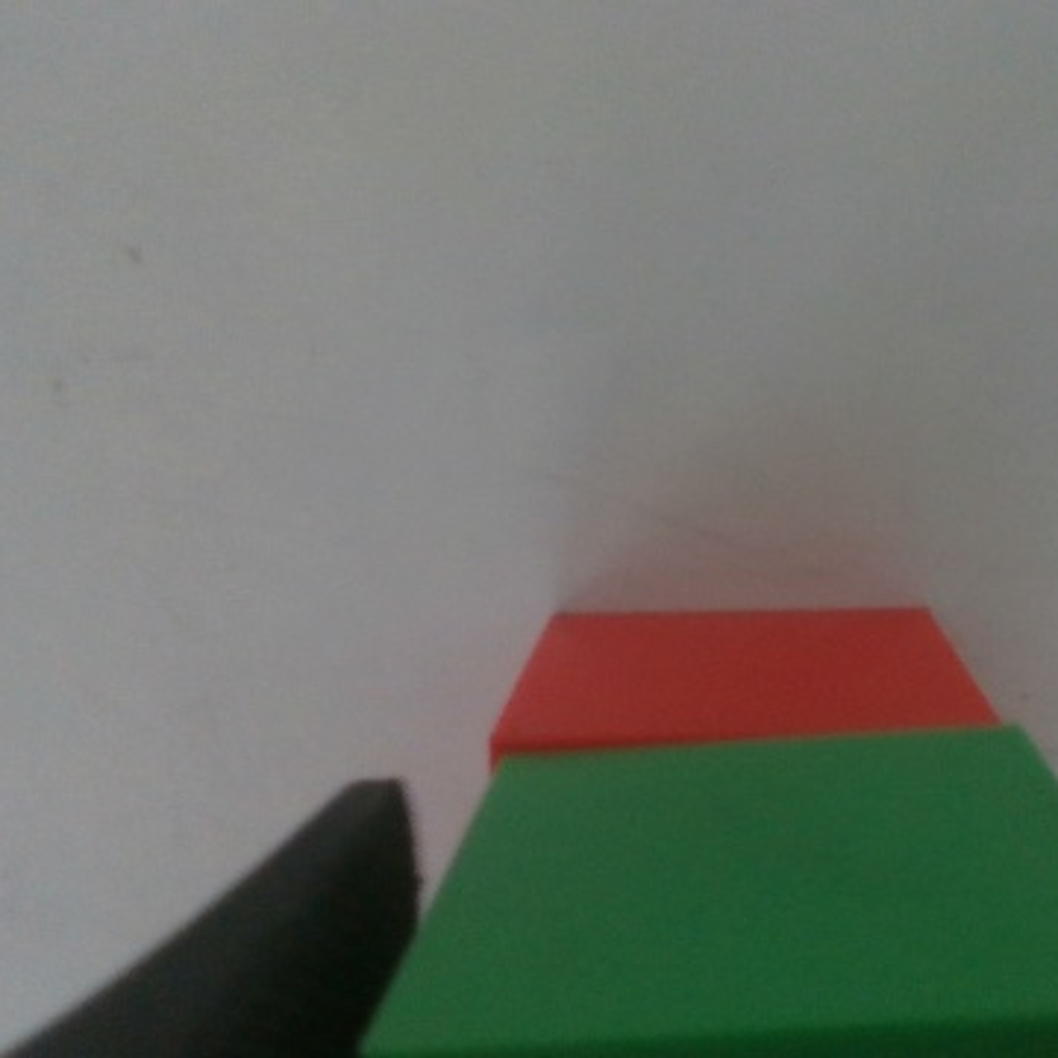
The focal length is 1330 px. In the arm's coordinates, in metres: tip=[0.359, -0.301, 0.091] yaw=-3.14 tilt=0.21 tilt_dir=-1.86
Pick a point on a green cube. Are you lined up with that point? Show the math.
Green cube: pixel (780, 900)
Where the gripper would land: (726, 701)
Gap right in the picture ≈ -0.001 m
Gap up in the picture ≈ 0.010 m, after correcting for the viewing angle (in raw pixels, the point is below the landing spot)
Picture right, in the arm's axes = (cos(yaw), sin(yaw)) = (cos(-3.14), sin(-3.14)) = (-1.000, -0.002)
Picture up, in the arm's axes = (-sin(yaw), cos(yaw)) = (0.002, -1.000)
Move = gap right · picture right + gap up · picture up = -0.001 · (-1.000, -0.002) + 0.010 · (0.002, -1.000) = (0.001, -0.010) m
Target = tip + move = (0.359, -0.301) + (0.001, -0.010) = (0.360, -0.311) m
Length of the move = √(0.001² + (-0.010)²) = 0.010 m
Lined up (within 0.02 m)? 0.010 < 0.02, so yes
